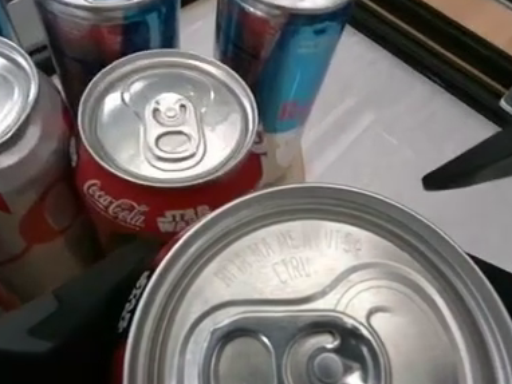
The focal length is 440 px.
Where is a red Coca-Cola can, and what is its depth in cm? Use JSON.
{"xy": [168, 163], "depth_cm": 11.7}
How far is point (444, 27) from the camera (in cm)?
40.5
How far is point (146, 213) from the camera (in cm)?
11.9
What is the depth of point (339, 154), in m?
0.331
